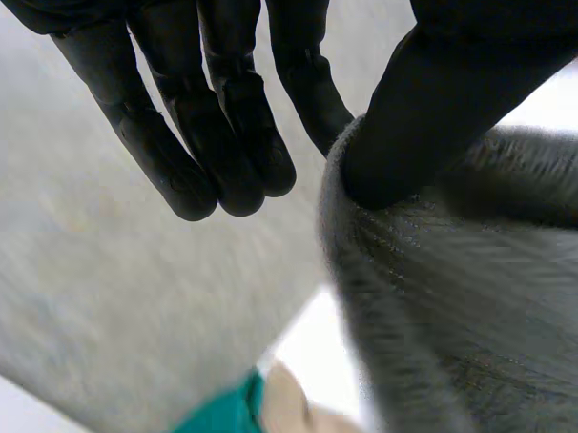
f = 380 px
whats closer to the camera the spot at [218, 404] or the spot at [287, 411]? Going with the spot at [287, 411].
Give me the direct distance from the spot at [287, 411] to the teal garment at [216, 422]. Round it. I'd say 14 centimetres.
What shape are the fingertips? The fingertips are rounded.
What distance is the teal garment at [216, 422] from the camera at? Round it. Around 60 centimetres.
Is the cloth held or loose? held by the hand
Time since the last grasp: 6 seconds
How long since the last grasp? It has been 6 seconds since the last grasp.
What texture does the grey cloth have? soft and fuzzy
